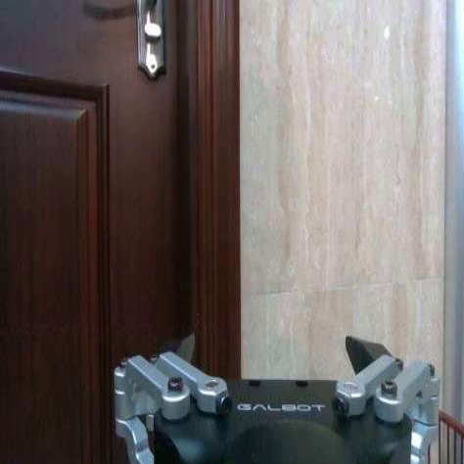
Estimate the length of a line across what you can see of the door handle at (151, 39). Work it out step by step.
Actual size ≈ 4.5 cm
Edges: (138, 39), (164, 39)
Size in pixels = 164 - 138 = 26 px
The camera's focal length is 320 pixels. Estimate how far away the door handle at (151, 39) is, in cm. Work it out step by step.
Depth = focal length · actual size / size in pixels = 320 · 4.5 / 26 = 55.4 cm
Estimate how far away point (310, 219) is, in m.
0.580
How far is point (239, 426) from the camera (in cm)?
12.4
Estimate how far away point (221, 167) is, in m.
0.500
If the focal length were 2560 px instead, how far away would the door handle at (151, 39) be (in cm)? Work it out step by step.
Depth = focal length · actual size / size in pixels = 2560 · 4.5 / 26 = 443.1 cm
